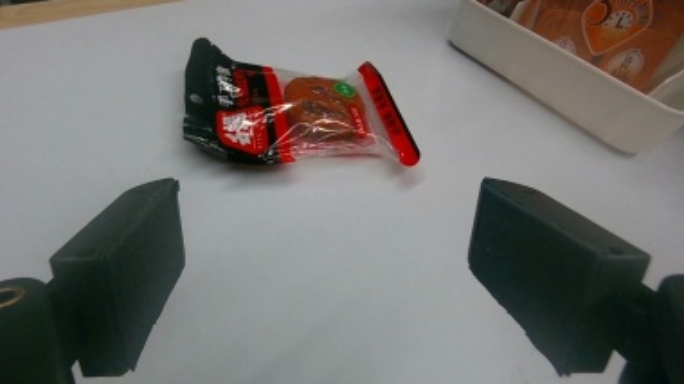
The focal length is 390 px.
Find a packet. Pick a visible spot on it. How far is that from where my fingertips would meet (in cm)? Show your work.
Where the fingertips would meet: at (319, 199), depth ≈ 10.8 cm
Packet: at (272, 116), depth ≈ 26.2 cm
Forward = object depth − fingertip depth = 26.2 − 10.8 = 15.4 cm
Right of the fingertips ≈ -2.5 cm
Down from the fingertips ≈ -6.3 cm
Distance = √(forward² + right² + down²) = √(15.4² + (-2.5)² + (-6.3)²) = 16.8 cm
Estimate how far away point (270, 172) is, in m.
0.251
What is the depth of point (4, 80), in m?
0.259
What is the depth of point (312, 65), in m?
0.342
